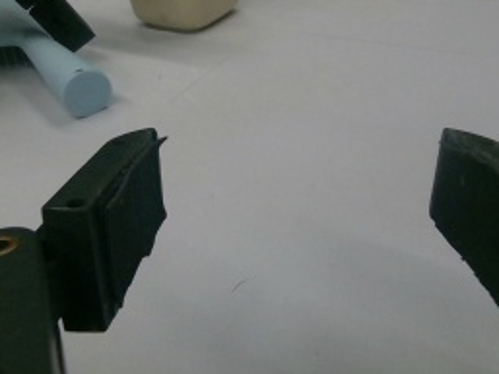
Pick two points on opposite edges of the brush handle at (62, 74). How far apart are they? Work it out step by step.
Actual size ≈ 2.5 cm
Opposite edges: (49, 85), (81, 59)
Size in pixels = √((81 − 49)² + (85 − 59)²) = 41 px
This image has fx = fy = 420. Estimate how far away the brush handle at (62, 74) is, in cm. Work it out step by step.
Depth = focal length × actual size / size in pixels = 420 × 2.5 / 41 = 25.6 cm
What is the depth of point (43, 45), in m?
0.29
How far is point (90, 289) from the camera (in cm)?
6.9
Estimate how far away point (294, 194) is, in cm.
19.4
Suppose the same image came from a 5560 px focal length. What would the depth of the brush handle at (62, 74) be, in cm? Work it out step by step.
Depth = focal length × actual size / size in pixels = 5560 × 2.5 / 41 = 339.0 cm
